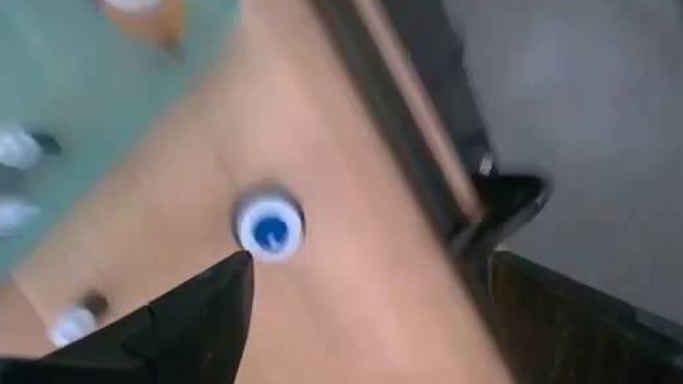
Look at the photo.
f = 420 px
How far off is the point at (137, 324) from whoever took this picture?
6.4 cm
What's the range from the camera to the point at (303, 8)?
27.0 cm
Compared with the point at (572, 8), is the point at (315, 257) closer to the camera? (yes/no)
yes
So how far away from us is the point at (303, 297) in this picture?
28.4 cm
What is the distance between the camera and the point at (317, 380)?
29.1 cm
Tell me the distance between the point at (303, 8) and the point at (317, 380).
25.0 cm
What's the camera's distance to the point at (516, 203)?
28.4 cm
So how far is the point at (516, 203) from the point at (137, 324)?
26.6 cm
